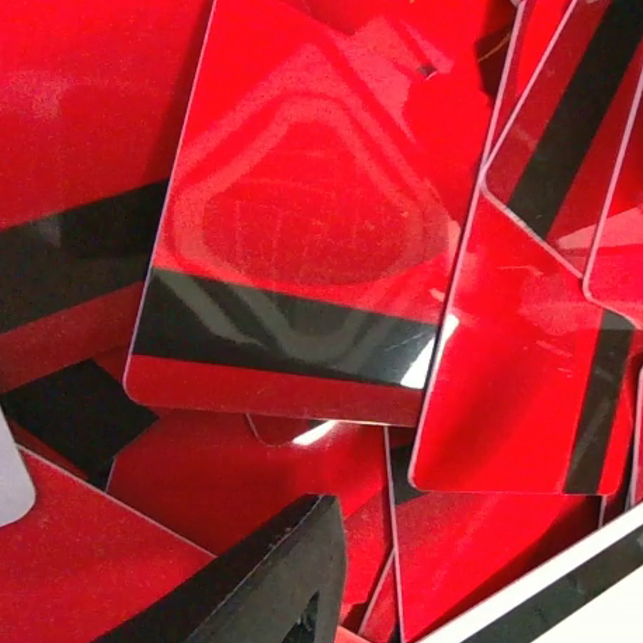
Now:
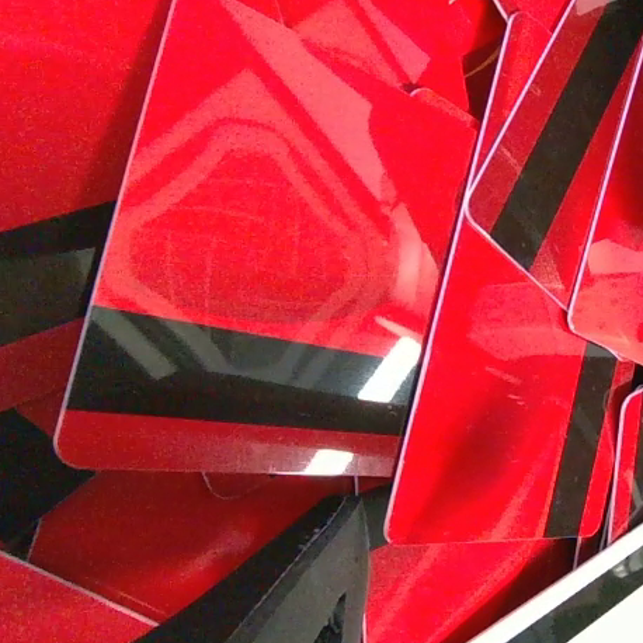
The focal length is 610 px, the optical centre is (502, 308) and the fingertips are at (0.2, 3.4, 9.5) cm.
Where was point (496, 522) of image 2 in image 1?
[515, 475]
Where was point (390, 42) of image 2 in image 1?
[408, 35]
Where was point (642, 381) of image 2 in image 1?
out of view
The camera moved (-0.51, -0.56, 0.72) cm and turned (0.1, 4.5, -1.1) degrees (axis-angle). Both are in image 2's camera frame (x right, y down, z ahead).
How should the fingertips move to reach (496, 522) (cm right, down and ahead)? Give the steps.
Same point in image 1: (515, 475)
Lens distortion: small
Corrected for the turn = (515, 475) rotated by (-0.1, -4.5, 1.1) degrees = (464, 476)
Disparity in y = 476 - 522 = -46 px
Pixels from centre = 476 - 308 = 168 px
Depth = (focal length * move down - pixels from centre * move ahead) / disparity = (610 * (-0.56) - 168 * 0.72) / (-46) = (-341.6 - 120.96) / (-46) = -462.56 / (-46) = 10.1 cm
Right of the camera = (x - centre x) * depth / focal length = (496 - 502) * 10.1 / 610 = -0.1 cm
Down from the camera = (y - centre y) * depth / focal length = (522 - 308) * 10.1 / 610 = 3.5 cm
Offset = (right, down, depth) - fingertips = (-0.1, 3.5, 10.1) - (0.2, 3.4, 9.5) = (-0.3, 0.1, 0.6) cm
Between the fingers? yes
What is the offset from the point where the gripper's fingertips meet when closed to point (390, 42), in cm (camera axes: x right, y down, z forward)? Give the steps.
Same point in image 1: (408, 35)
Lens distortion: small
Corrected for the turn = (408, 35) rotated by (-0.1, -4.5, 1.1) degrees = (364, 30)
Disparity in x = 364 - 390 = -26 px
Pixels from centre = 364 - 502 = -138 px
Depth = (focal length * move right - pixels from centre * move ahead) / disparity = (610 * (-0.51) - (-138) * 0.72) / (-26) = (-311.1 - (-99.36)) / (-26) = -211.74 / (-26) = 8.1 cm
Right of the camera = (x - centre x) * depth / focal length = (390 - 502) * 8.1 / 610 = -1.5 cm
Down from the camera = (y - centre y) * depth / focal length = (42 - 308) * 8.1 / 610 = -3.5 cm
Offset = (right, down, depth) - fingertips = (-1.5, -3.5, 8.1) - (0.2, 3.4, 9.5) = (-1.7, -6.9, -1.4) cm
Between the fingers? no
